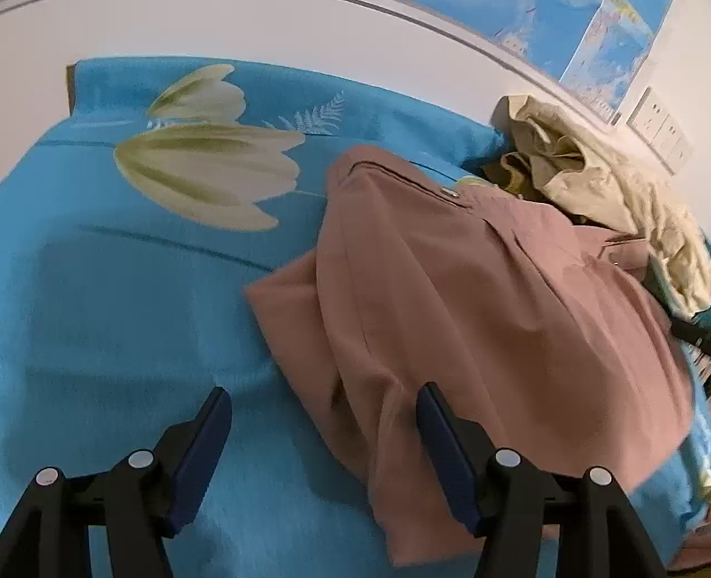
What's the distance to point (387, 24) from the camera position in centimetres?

Roughly 28.6 cm from the viewpoint.

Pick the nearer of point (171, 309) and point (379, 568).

Point (379, 568) is closest.

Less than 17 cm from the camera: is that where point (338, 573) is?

yes

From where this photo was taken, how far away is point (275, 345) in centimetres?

Looks like 15.2 cm.

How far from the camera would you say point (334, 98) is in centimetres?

About 33.7 cm from the camera.

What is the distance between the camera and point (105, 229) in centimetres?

Approximately 17.0 cm.

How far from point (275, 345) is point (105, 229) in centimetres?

That's roughly 13.5 cm.

